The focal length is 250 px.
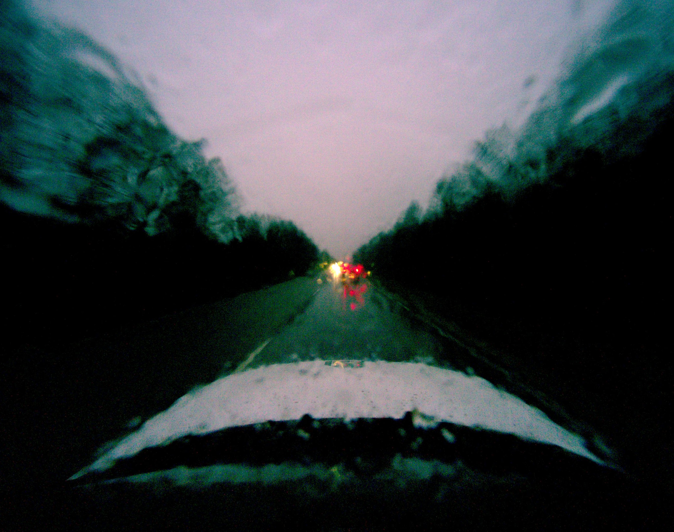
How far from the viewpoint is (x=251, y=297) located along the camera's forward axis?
1238cm

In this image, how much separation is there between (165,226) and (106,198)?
3614mm

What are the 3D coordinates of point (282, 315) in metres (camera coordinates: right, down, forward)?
(-1.84, 1.55, 7.76)

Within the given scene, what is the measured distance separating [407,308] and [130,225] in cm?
1401

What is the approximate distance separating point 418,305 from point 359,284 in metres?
12.8

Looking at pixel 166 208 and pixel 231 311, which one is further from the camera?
pixel 166 208

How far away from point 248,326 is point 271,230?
38.5 m

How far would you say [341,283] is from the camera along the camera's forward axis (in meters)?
22.4

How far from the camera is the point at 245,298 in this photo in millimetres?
12273

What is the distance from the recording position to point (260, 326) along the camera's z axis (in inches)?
250

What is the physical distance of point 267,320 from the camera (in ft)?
23.0

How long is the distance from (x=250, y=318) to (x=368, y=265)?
81.1 feet

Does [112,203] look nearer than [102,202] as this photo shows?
Yes

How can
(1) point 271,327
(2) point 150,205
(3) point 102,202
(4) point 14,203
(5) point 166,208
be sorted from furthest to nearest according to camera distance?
(5) point 166,208 → (2) point 150,205 → (3) point 102,202 → (4) point 14,203 → (1) point 271,327

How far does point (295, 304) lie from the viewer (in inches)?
390

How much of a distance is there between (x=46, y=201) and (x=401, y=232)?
4244 centimetres

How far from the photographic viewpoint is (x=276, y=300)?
11262 mm

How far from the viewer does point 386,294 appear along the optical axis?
13135 millimetres

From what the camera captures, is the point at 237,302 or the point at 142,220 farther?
the point at 142,220

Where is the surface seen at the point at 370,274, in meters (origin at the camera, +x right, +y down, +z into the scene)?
(3.61, 1.22, 31.28)

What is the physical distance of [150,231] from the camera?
14.6 m

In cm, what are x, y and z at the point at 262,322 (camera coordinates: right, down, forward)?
(-217, 156, 689)

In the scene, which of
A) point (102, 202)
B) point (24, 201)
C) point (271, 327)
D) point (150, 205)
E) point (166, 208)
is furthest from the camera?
point (166, 208)
